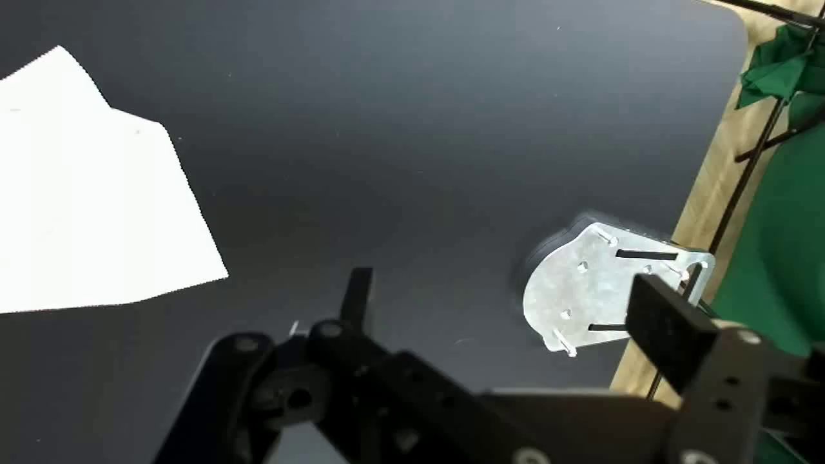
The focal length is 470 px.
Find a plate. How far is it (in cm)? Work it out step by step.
Pixel: (573, 283)
Edge pixels: (523, 313), (671, 245)
Span in the image = sqrt((671 - 523)^2 + (313 - 245)^2) = 163 px
Physical span: about 21.2 cm
Distance from the camera = focal length * physical span / span in the image = 470 * 21.2 / 163 = 61.1 cm
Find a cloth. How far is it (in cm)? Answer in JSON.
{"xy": [84, 206], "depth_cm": 43.7}
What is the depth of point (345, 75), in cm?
45.1
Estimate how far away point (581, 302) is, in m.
0.619
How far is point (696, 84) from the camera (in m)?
0.554
